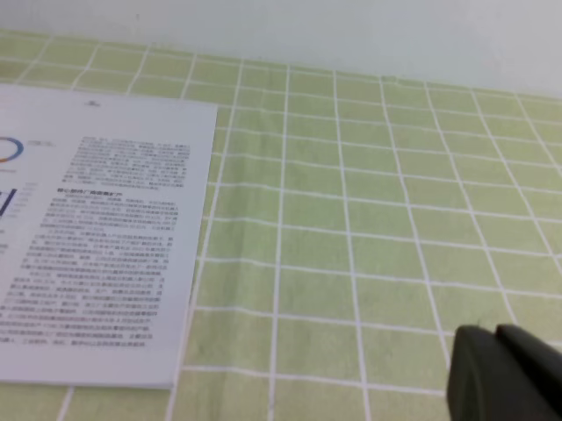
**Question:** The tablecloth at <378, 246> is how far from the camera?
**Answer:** Roughly 37.4 cm.

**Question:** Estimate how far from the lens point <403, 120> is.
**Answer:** 51.2 cm, roughly.

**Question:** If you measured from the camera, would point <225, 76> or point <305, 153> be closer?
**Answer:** The closer one is point <305, 153>.

